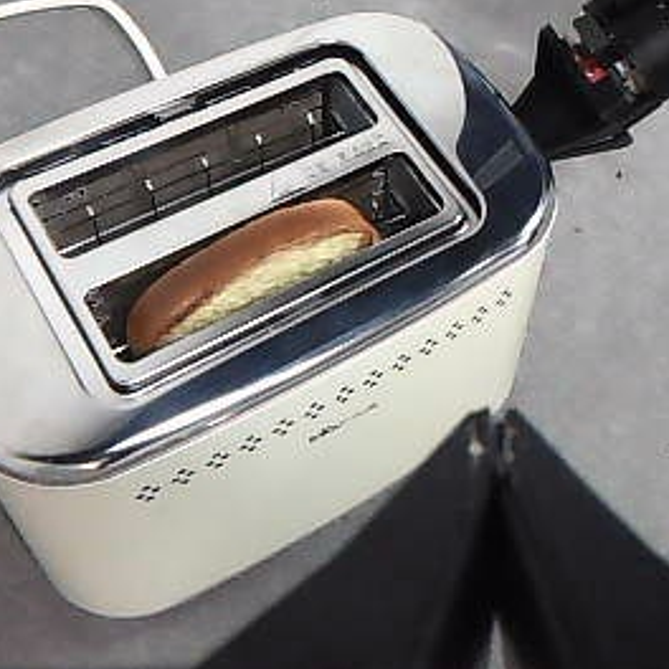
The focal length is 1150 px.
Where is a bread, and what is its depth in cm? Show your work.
Pixel: (285, 247)
Opposite edges: (127, 325), (356, 210)
Size in pixels = sqrt((356 - 127)^2 + (325 - 210)^2) = 256 px
Real size: about 9.7 cm
Depth = focal length * real size / size in pixels = 1150 * 9.7 / 256 = 43.6 cm
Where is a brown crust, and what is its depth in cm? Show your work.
Pixel: (188, 285)
Opposite edges: (127, 321), (355, 211)
Size in pixels = sqrt((355 - 127)^2 + (321 - 211)^2) = 253 px
Real size: about 9.6 cm
Depth = focal length * real size / size in pixels = 1150 * 9.6 / 253 = 43.6 cm
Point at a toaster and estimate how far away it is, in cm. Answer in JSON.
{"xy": [155, 470], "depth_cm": 40.4}
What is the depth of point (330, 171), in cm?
47.4
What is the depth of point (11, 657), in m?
0.516
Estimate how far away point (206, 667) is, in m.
0.079
